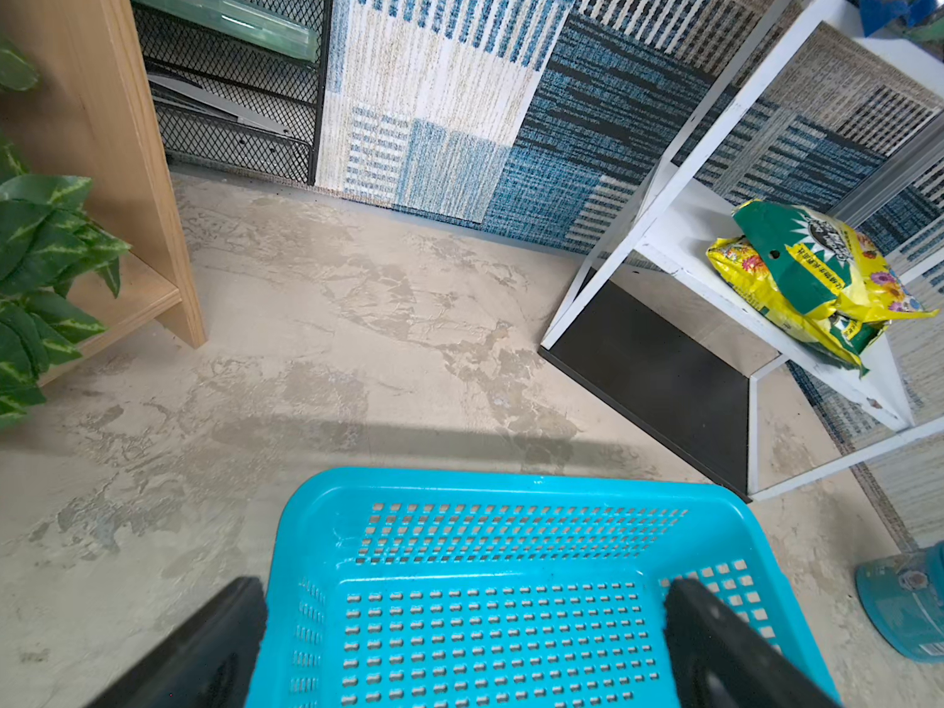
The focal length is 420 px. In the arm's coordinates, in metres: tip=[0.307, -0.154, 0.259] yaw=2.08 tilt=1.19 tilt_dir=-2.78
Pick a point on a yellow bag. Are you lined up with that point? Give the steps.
Yellow bag: at (835, 334)
Spot straight below the gripper: (335, 686)
Offset right in the picture: about 0.327 m
Offset up in the picture: about 0.209 m
Picture right, in the arm's axes = (cos(yaw), sin(yaw)) = (cos(2.08), sin(2.08)) = (-0.487, 0.873)
Picture up, in the arm's axes = (-sin(yaw), cos(yaw)) = (-0.873, -0.487)
Move = offset right * picture right + offset up * picture up = 0.327 * (-0.487, 0.873) + 0.209 * (-0.873, -0.487) = (-0.342, 0.184) m
New position = tip + move = (0.307, -0.154) + (-0.342, 0.184) = (-0.035, 0.030) m
Length of the move = sqrt((-0.342)^2 + 0.184^2) = 0.388 m
Lined up (within 0.02 m)? 0.388 >= 0.02, so no
